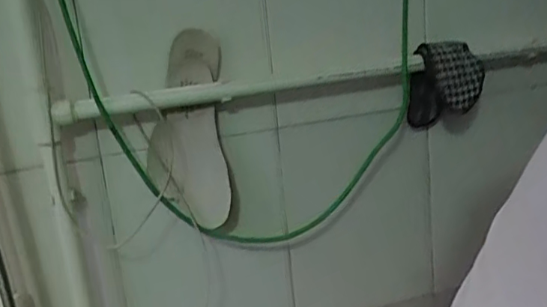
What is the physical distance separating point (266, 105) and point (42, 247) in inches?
14.00

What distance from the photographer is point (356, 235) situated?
90.9 centimetres

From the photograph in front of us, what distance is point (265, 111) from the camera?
807 mm

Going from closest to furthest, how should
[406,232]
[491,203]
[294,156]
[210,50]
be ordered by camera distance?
[210,50], [294,156], [406,232], [491,203]

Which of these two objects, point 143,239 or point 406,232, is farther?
point 406,232

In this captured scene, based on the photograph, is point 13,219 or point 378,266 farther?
point 378,266

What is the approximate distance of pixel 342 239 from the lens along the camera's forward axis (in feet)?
2.962

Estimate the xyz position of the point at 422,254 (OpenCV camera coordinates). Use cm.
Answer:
(25.5, 17.3, 97.4)

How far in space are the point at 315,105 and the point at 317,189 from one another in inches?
5.85

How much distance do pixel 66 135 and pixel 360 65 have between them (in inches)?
16.87

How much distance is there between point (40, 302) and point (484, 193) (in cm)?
75.1

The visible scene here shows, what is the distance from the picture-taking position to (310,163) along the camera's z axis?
0.876 meters

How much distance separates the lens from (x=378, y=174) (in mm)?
873

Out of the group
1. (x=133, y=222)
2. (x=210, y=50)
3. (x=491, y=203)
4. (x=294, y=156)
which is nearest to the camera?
(x=210, y=50)

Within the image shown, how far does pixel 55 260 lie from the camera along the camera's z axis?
768 millimetres

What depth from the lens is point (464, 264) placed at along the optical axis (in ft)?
3.348

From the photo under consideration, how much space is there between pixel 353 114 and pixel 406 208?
178 mm

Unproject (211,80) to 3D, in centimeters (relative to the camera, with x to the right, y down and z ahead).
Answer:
(-8.1, -9.6, 74.7)

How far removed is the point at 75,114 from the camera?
2.245ft

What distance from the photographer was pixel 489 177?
3.350 ft

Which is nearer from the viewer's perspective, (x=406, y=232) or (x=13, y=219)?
(x=13, y=219)

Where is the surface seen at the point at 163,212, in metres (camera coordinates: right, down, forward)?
(-0.141, 0.075, 0.732)

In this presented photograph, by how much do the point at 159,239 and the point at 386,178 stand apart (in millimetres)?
354
